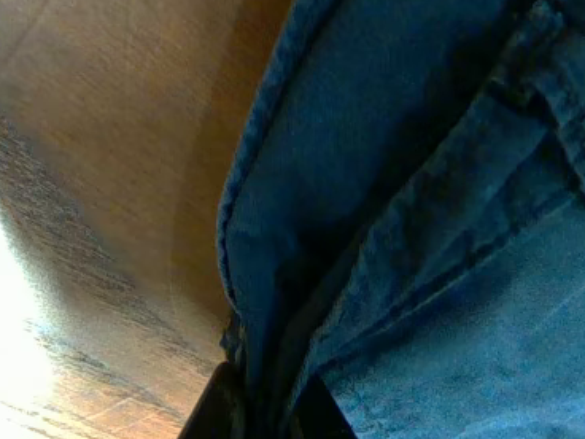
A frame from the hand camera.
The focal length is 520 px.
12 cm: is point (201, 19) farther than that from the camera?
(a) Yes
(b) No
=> b
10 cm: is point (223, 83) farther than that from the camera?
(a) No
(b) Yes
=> a
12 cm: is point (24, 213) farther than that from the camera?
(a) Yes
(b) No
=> b
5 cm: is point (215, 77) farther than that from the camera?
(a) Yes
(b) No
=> a
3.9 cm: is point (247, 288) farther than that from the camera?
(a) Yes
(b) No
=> a
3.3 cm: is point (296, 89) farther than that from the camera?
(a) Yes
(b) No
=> a
